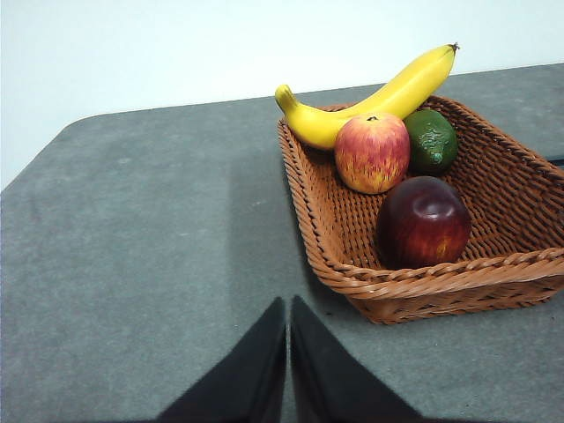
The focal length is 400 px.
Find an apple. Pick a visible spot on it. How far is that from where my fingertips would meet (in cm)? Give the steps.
Where the fingertips would meet: pixel (291, 308), depth ≈ 12.3 cm
Apple: pixel (373, 141), depth ≈ 34.3 cm
Forward = object depth − fingertip depth = 34.3 − 12.3 = 22.0 cm
Right of the fingertips ≈ 7.2 cm
Down from the fingertips ≈ -9.0 cm
Total distance = √(forward² + right² + down²) = √(22.0² + 7.2² + (-9.0)²) = 24.8 cm
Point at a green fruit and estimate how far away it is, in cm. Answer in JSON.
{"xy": [432, 132], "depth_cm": 37.4}
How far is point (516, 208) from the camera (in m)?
0.31
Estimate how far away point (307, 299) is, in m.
0.29
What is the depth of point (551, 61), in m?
0.74
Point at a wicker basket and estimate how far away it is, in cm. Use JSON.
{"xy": [509, 266], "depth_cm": 21.3}
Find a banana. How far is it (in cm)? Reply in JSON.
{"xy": [315, 127], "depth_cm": 39.1}
